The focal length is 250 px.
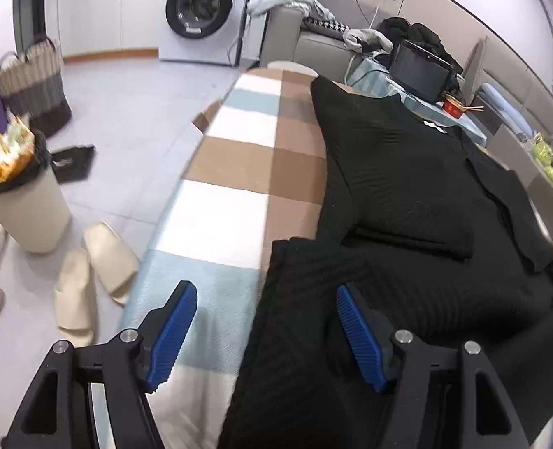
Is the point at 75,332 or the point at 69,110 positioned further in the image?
the point at 69,110

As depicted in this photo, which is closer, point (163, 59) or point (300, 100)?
point (300, 100)

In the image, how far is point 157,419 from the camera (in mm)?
87

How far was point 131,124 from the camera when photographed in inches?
47.60

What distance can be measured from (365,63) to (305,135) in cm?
158.8

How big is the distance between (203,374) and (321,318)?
2.61 inches

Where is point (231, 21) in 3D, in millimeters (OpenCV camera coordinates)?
(-343, -1660, 1590)

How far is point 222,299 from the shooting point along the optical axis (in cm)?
13.7

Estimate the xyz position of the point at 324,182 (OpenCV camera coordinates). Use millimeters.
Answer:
(41, -36, 216)

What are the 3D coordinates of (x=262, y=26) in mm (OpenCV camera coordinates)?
(-84, -1525, 1533)

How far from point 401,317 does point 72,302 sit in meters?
0.791

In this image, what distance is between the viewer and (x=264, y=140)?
0.784 ft

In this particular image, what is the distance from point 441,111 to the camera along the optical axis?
3.027 ft

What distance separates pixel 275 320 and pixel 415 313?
8.4cm

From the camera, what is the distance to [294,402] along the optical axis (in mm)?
99

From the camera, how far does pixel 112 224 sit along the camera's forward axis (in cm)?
80.3

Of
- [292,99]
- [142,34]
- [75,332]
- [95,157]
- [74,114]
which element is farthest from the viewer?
[142,34]

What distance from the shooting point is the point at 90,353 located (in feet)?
0.198

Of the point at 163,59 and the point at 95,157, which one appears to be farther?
the point at 163,59

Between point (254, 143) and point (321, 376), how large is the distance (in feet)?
0.655

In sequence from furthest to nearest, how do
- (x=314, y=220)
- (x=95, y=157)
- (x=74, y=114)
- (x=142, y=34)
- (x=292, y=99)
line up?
(x=142, y=34) → (x=74, y=114) → (x=95, y=157) → (x=292, y=99) → (x=314, y=220)

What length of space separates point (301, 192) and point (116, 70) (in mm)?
2531

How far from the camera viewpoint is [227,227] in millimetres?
168
